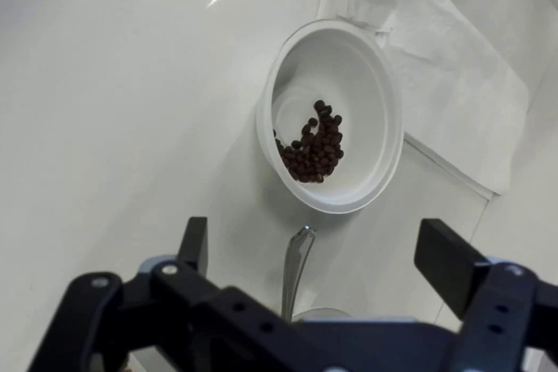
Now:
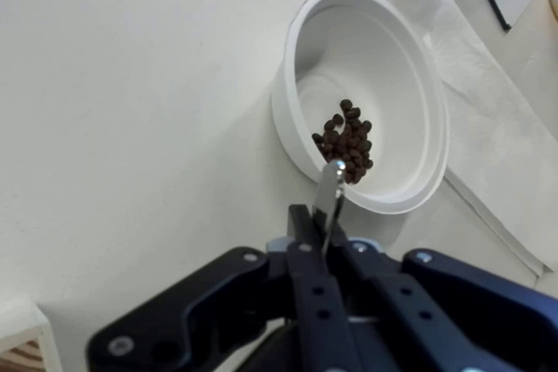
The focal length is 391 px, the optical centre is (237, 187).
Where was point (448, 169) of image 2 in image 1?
[411, 134]
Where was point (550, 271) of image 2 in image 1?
[498, 195]
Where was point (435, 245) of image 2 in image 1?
[398, 200]
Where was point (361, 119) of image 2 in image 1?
[332, 115]
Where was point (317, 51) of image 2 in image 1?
[294, 64]
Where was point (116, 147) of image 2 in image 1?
[146, 199]
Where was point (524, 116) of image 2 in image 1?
[486, 60]
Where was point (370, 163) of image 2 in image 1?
[341, 153]
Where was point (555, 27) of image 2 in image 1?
out of view
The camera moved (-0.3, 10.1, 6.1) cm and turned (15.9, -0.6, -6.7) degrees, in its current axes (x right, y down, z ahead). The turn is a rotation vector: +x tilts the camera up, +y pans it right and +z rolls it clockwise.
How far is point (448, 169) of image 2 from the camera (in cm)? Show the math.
In image 1: (411, 134)
Lens distortion: small
Corrected for the turn = (411, 134) rotated by (-15.9, 0.6, 6.7) degrees = (416, 264)
Disparity in y = 264 - 169 = 95 px
Pixels from centre = 264 - 187 = 77 px
Depth = (focal length × move down - pixels from centre × move ahead) / disparity = (391 × 10.1 - 77 × 6.1) / 95 = (3949.1 - 469.7) / 95 = 3479.4 / 95 = 36.6 cm
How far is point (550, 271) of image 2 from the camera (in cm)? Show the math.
In image 1: (498, 195)
Lens distortion: small
Corrected for the turn = (498, 195) rotated by (-15.9, 0.6, 6.7) degrees = (510, 341)
Disparity in y = 341 - 271 = 70 px
Pixels from centre = 341 - 187 = 154 px
Depth = (focal length × move down - pixels from centre × move ahead) / disparity = (391 × 10.1 - 154 × 6.1) / 70 = (3949.1 - 939.4) / 70 = 3009.7 / 70 = 43.0 cm
